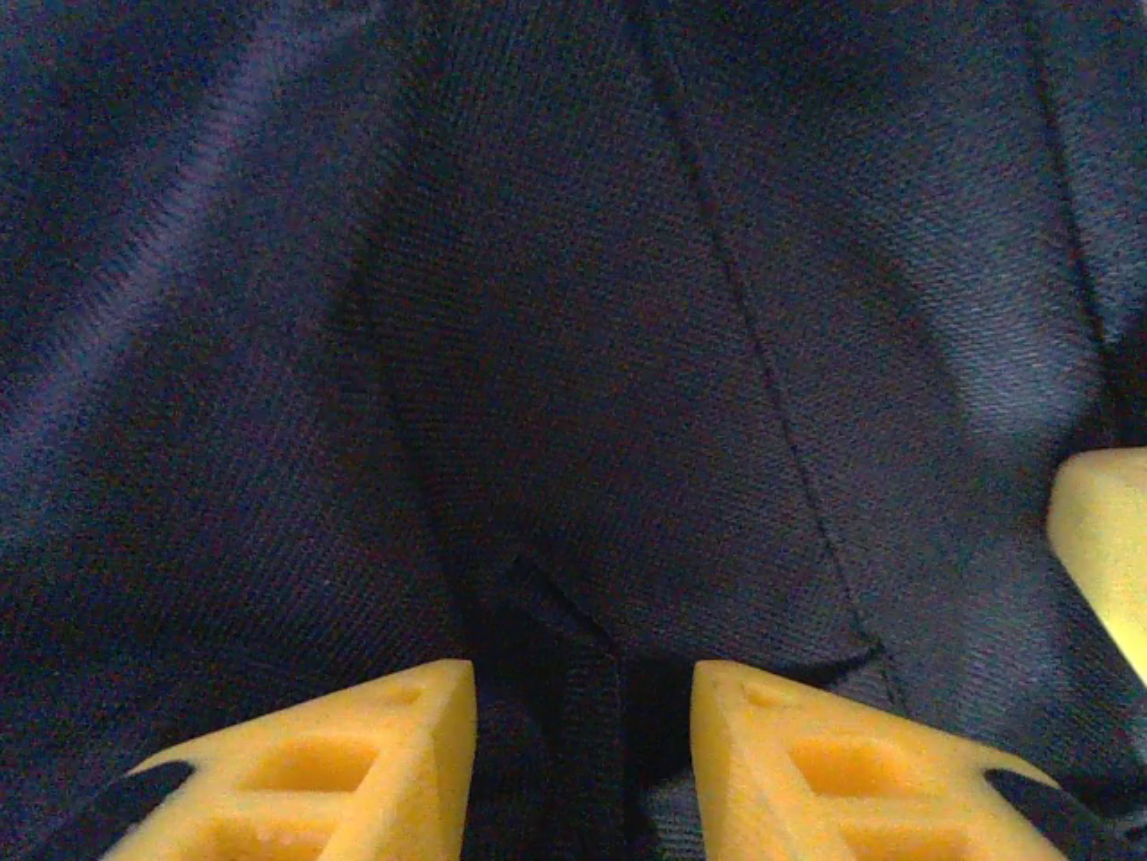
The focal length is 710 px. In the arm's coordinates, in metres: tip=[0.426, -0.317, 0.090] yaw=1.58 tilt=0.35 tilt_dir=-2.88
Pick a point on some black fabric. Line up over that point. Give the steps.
Black fabric: pixel (574, 323)
Spot straight below the gripper: (586, 628)
Error right in the image ≈ -0.002 m
Error up in the image ≈ 0.043 m
Image right, in the arm's axes = (cos(yaw), sin(yaw)) = (cos(1.58), sin(1.58)) = (-0.009, 1.000)
Image up, in the arm's axes = (-sin(yaw), cos(yaw)) = (-1.000, -0.009)
Move = error right × image right + error up × image up = -0.002 × (-0.009, 1.000) + 0.043 × (-1.000, -0.009) = (-0.043, -0.002) m
Goal = tip + move = (0.426, -0.317) + (-0.043, -0.002) = (0.383, -0.319) m
Length of the move = √((-0.043)² + (-0.002)²) = 0.043 m
Lined up before the move (within 0.02 m)? 0.043 ≥ 0.02, so no
